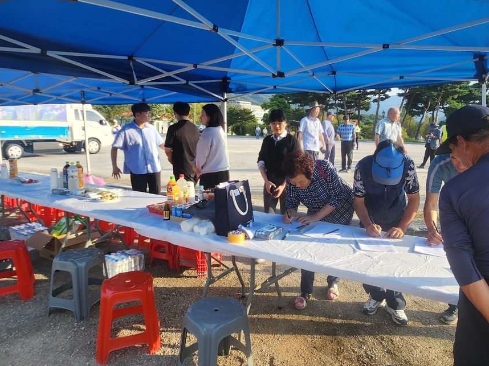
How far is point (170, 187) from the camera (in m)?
2.871
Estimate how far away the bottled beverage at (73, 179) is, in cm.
369.5
